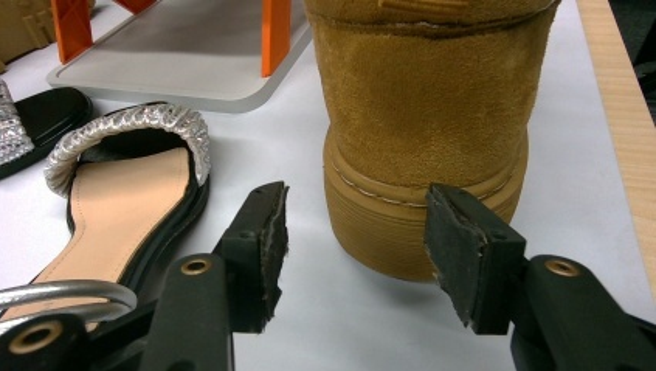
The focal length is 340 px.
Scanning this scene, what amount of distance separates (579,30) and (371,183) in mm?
248

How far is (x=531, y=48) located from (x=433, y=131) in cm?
3.3

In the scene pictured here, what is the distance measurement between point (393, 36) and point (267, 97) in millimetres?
180

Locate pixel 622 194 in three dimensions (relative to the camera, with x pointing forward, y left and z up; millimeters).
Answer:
(161, -141, -4)

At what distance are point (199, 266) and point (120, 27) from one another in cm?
42.0

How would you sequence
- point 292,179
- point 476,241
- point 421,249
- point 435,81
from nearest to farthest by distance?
point 476,241, point 435,81, point 421,249, point 292,179

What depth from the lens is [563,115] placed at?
0.656 ft

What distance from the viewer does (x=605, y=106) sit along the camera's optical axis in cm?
22.1

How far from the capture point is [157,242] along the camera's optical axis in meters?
0.155

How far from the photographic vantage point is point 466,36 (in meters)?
0.084

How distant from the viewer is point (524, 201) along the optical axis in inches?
6.57

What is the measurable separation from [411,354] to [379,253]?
0.040m

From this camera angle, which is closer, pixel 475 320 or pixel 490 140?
pixel 475 320

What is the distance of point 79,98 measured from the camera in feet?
0.903

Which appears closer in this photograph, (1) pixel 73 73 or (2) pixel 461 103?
(2) pixel 461 103

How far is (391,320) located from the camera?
0.139m

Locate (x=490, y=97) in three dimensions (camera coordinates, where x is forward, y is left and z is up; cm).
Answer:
(9.6, -4.7, 2.5)

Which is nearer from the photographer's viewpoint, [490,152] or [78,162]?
[490,152]

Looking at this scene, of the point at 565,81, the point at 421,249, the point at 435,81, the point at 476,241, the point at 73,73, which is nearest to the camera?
the point at 476,241

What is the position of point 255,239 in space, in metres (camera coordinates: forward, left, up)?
(0.072, 0.016, -0.012)

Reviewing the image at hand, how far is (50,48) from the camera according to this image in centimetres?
39.6

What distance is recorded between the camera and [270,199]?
9.1 centimetres

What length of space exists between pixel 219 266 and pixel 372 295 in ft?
0.313
